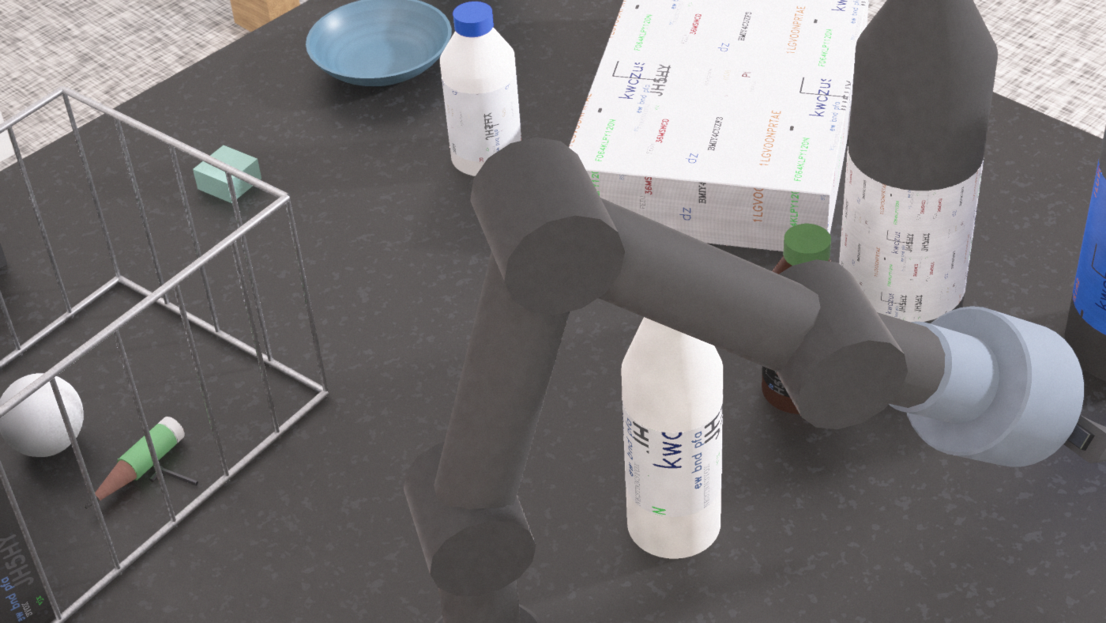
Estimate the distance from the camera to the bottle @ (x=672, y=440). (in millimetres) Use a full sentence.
In camera coordinates, the bottle @ (x=672, y=440) has a depth of 1023 millimeters.
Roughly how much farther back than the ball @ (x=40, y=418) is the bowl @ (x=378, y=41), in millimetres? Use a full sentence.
Along the optical axis, the bowl @ (x=378, y=41) is offset behind the ball @ (x=40, y=418) by 390 millimeters.
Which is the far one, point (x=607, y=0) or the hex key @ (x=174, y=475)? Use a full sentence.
Between the hex key @ (x=174, y=475) and point (x=607, y=0), the one that lies farther from the camera is point (x=607, y=0).
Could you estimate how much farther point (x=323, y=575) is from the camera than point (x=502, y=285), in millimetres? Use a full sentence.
Point (x=323, y=575) is more remote from the camera than point (x=502, y=285) by 281 millimeters.
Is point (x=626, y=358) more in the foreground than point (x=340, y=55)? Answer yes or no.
Yes.
